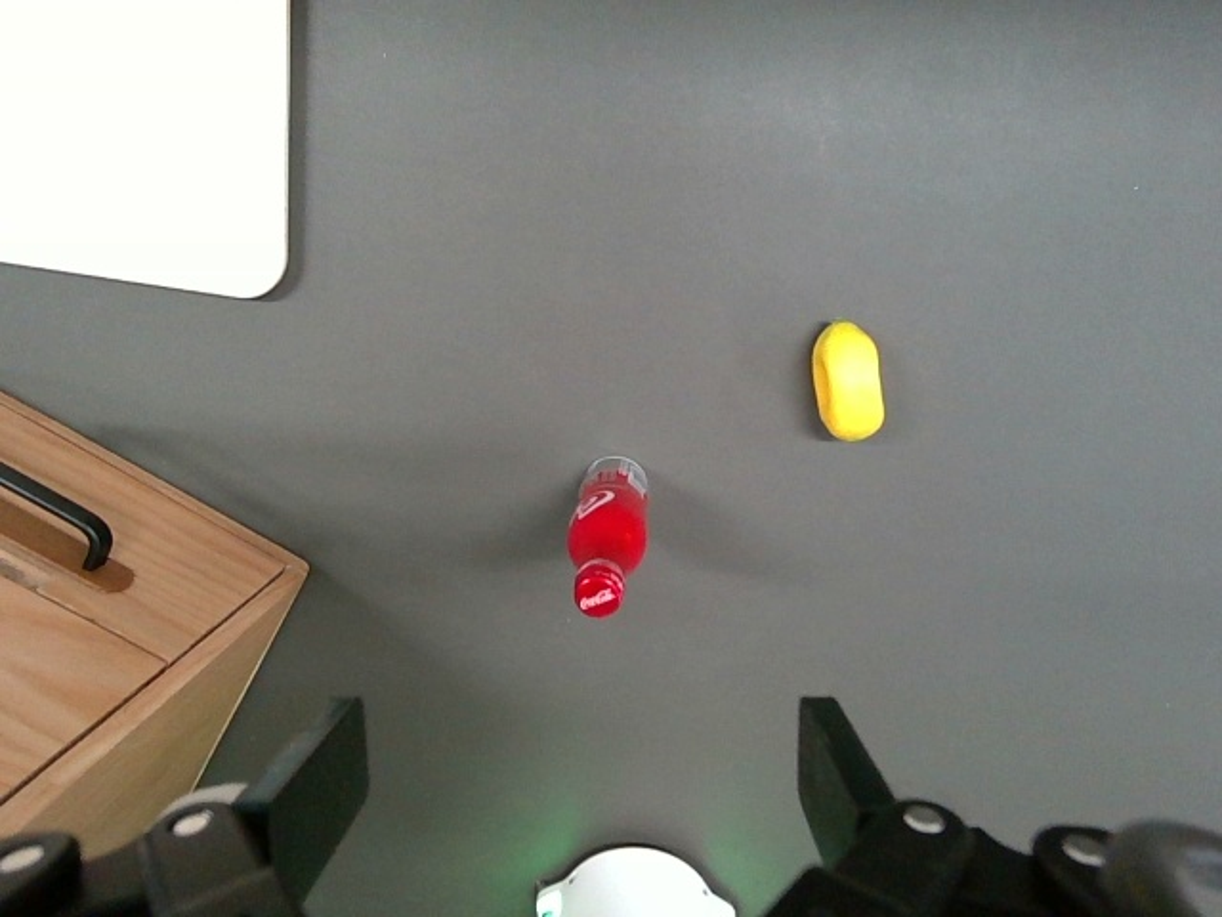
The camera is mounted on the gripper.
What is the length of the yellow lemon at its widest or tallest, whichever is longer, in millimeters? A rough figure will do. 88 mm
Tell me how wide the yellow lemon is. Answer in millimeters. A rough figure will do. 48 mm
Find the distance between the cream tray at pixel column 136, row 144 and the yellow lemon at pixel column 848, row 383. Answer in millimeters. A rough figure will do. 531 mm
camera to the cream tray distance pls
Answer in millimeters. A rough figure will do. 519 mm
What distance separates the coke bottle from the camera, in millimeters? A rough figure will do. 445 mm
